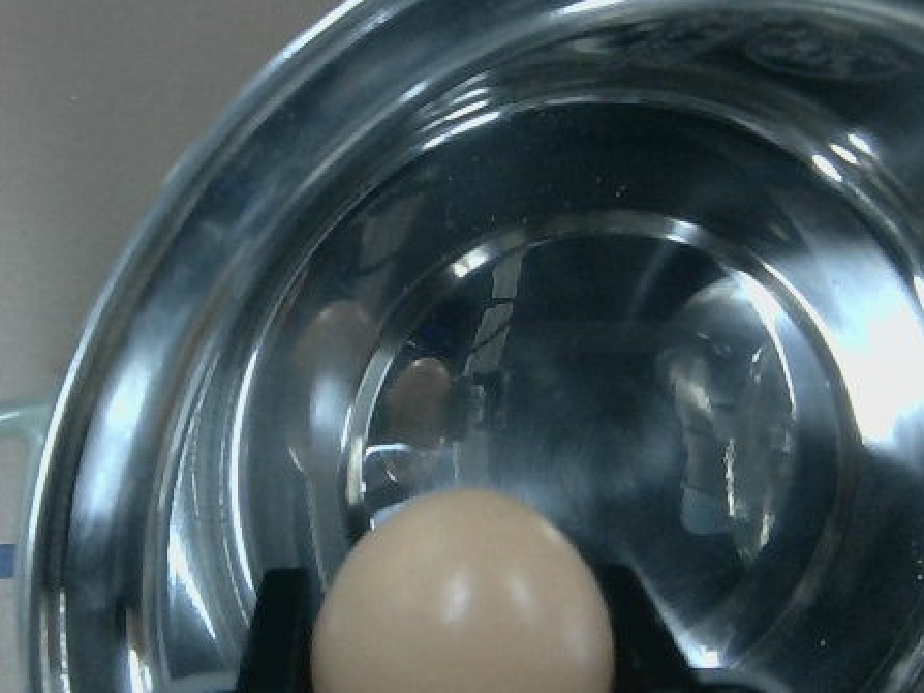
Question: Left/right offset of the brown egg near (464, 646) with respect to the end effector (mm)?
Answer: 1 to the right

